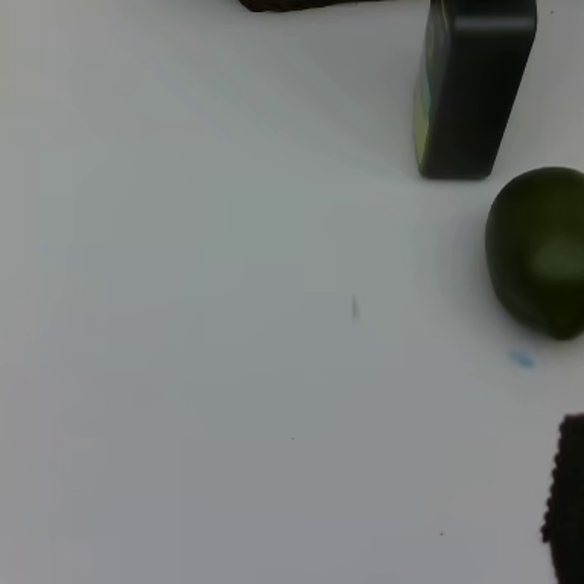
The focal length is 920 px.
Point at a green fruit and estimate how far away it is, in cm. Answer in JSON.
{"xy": [558, 238], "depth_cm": 37.0}
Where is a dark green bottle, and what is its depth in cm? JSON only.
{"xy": [481, 32], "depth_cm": 36.8}
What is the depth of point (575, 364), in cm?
38.9
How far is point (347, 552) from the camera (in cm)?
34.8
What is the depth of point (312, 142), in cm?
46.4
